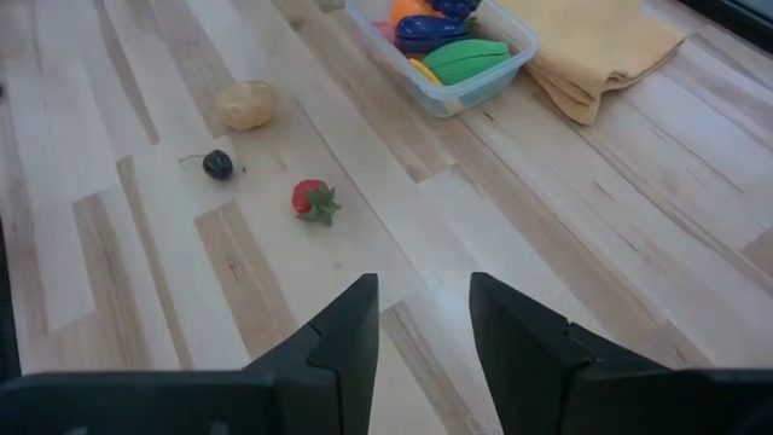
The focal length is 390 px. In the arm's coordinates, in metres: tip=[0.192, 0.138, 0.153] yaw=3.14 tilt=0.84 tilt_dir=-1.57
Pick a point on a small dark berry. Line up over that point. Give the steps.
Small dark berry: at (219, 164)
Going straight down, the gripper lands at: (405, 368)
Offset right in the image ≈ -0.157 m
Offset up in the image ≈ 0.163 m
Image right, in the arm's axes = (cos(yaw), sin(yaw)) = (cos(3.14), sin(3.14)) = (-1.000, 0.002)
Image up, in the arm's axes = (-sin(yaw), cos(yaw)) = (-0.002, -1.000)
Move = offset right * image right + offset up * image up = -0.157 * (-1.000, 0.002) + 0.163 * (-0.002, -1.000) = (0.157, -0.163) m
New position = tip + move = (0.192, 0.138) + (0.157, -0.163) = (0.349, -0.025) m
Distance to move = sqrt(0.157^2 + (-0.163)^2) = 0.226 m
Lined up before moving (within 0.02 m)? 0.226 >= 0.02, so no
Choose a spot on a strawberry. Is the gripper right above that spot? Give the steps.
Strawberry: at (315, 206)
Going straight down, the gripper lands at: (405, 368)
Offset right in the image ≈ -0.068 m
Offset up in the image ≈ 0.118 m
Image right, in the arm's axes = (cos(yaw), sin(yaw)) = (cos(3.14), sin(3.14)) = (-1.000, 0.002)
Image up, in the arm's axes = (-sin(yaw), cos(yaw)) = (-0.002, -1.000)
Move = offset right * image right + offset up * image up = -0.068 * (-1.000, 0.002) + 0.118 * (-0.002, -1.000) = (0.068, -0.118) m
New position = tip + move = (0.192, 0.138) + (0.068, -0.118) = (0.260, 0.020) m
Distance to move = sqrt(0.068^2 + (-0.118)^2) = 0.136 m
Lined up (within 0.02 m)? 0.136 >= 0.02, so no
